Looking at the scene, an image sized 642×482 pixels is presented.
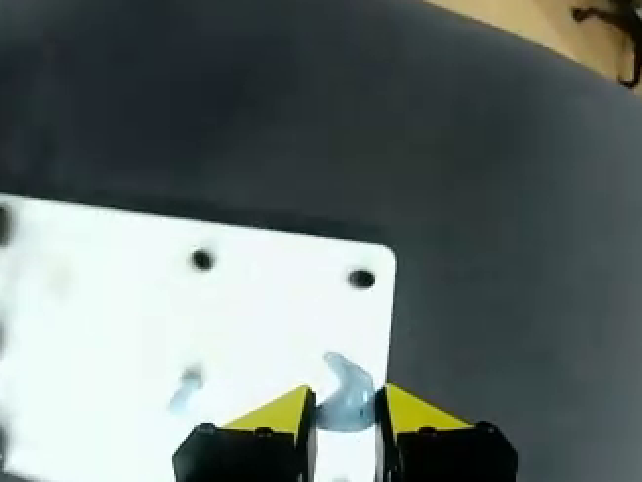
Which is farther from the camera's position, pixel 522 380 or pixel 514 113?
pixel 514 113

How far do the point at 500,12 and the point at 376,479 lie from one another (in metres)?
1.464

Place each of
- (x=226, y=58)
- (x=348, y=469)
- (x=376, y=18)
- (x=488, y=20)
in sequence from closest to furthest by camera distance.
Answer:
(x=348, y=469) → (x=226, y=58) → (x=376, y=18) → (x=488, y=20)

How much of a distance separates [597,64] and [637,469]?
1570 millimetres

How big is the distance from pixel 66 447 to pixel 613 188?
41.8cm

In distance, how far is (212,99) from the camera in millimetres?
224

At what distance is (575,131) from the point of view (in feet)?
0.893

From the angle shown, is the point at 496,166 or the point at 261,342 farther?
the point at 496,166

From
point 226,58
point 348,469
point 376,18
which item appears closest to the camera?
point 348,469

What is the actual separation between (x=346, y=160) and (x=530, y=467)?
0.239 metres

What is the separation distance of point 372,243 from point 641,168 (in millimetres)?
266

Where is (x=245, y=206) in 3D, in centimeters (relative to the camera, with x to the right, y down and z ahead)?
(-4.0, -1.8, 22.0)

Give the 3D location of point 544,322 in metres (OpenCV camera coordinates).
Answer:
(0.146, 0.055, 0.245)

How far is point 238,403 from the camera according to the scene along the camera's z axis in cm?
20.2

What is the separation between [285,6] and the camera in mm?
240

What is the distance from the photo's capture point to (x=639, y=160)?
0.938ft

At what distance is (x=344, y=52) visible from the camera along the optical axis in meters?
0.243

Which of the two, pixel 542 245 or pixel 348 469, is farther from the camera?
pixel 542 245

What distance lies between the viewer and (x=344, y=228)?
0.228 meters

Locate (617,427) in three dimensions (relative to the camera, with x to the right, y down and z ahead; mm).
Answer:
(233, 153, 249)

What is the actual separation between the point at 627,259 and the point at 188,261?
1.034ft

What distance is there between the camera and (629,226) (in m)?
0.273

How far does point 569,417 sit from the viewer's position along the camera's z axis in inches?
9.50
